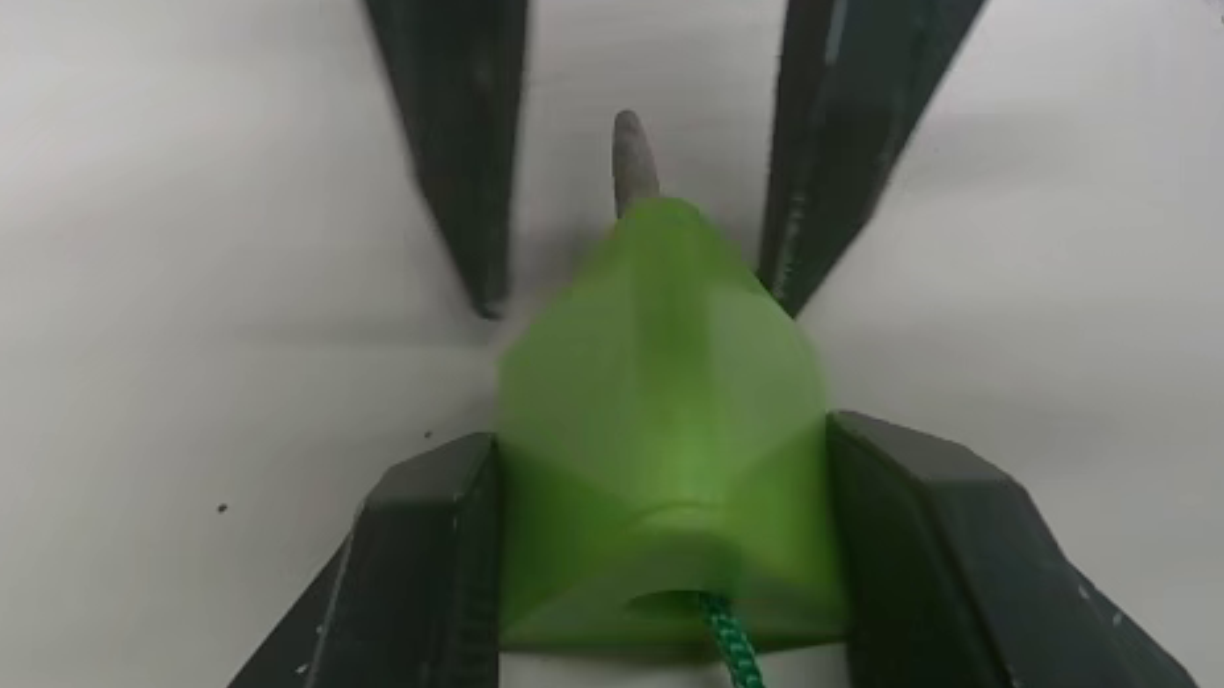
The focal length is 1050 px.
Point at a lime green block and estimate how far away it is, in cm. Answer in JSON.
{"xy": [663, 391], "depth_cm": 8.0}
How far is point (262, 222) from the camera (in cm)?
12.3
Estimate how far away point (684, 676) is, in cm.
9.0
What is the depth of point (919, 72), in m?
0.093
